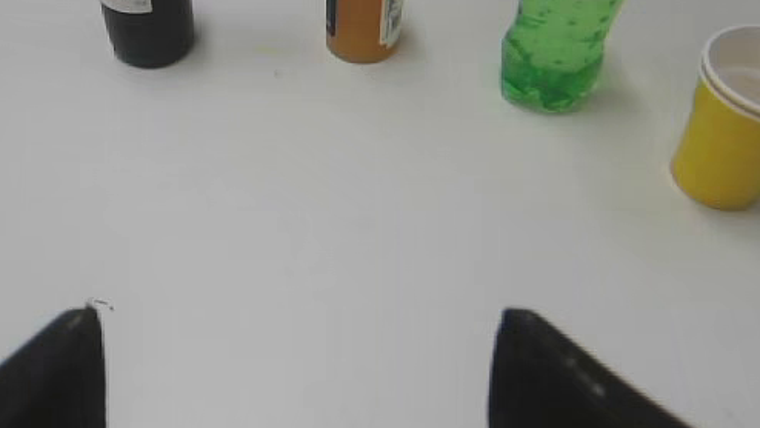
<question>For the next grasp on the paper cup, shift left or shift right? Use a full sentence.</question>
<answer>The side of the gripper that the paper cup is on is the right.</answer>
<question>How much farther forward along the gripper's axis is the paper cup than the fingertips? Roughly is fine. Use a full sentence.</question>
<answer>The axial distance from the jaws to the paper cup is 11 inches.</answer>
